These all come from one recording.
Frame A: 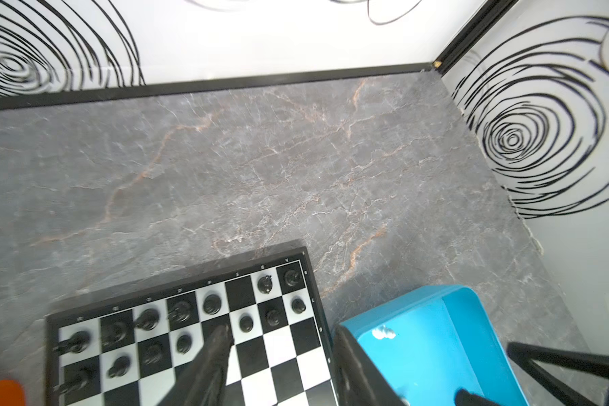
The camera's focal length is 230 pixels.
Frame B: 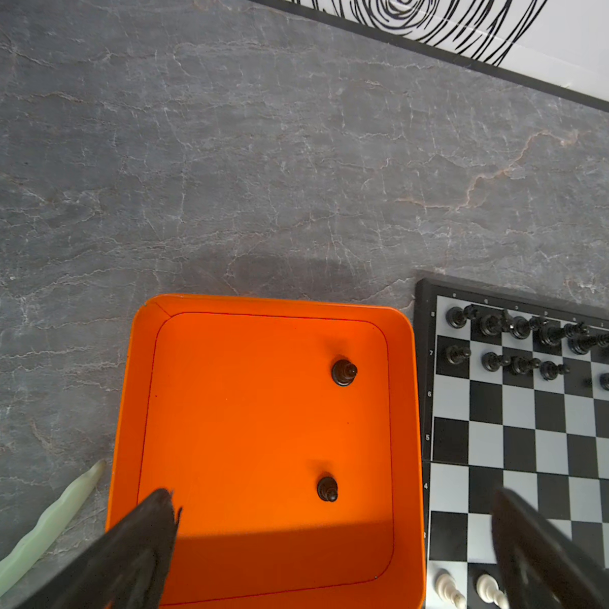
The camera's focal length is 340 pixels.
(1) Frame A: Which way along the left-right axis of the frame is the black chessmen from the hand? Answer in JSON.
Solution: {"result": "left"}
